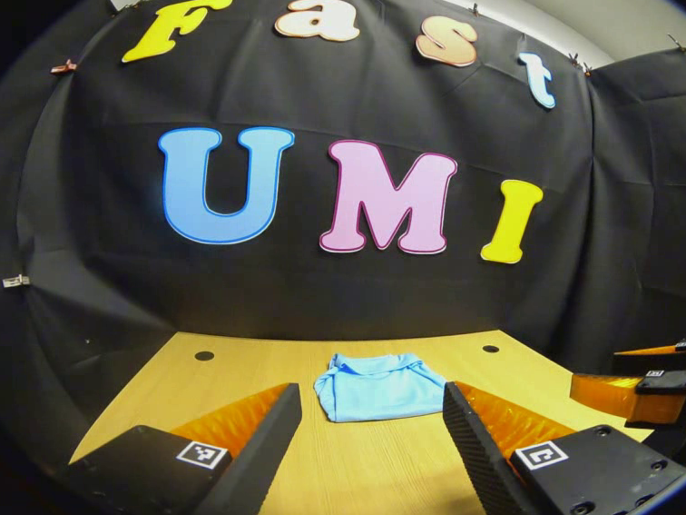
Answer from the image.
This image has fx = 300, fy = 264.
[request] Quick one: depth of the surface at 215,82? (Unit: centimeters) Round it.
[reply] 56
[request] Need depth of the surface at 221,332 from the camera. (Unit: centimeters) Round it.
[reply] 76
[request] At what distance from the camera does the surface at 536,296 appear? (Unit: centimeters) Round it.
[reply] 88
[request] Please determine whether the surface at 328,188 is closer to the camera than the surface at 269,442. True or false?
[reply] False
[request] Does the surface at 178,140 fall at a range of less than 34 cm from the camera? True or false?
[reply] False
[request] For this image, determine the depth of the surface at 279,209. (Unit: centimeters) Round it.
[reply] 67
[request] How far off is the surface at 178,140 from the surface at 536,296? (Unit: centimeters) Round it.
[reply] 123
